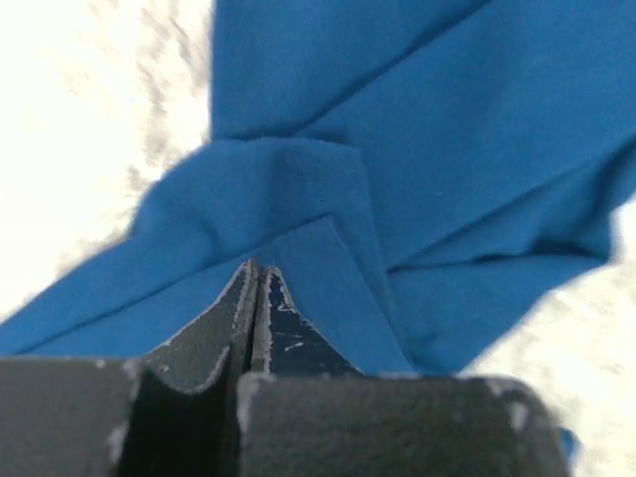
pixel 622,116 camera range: 0.184 meters
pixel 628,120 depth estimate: 0.184 meters
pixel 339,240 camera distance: 0.185 meters
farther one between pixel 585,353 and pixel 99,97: pixel 585,353
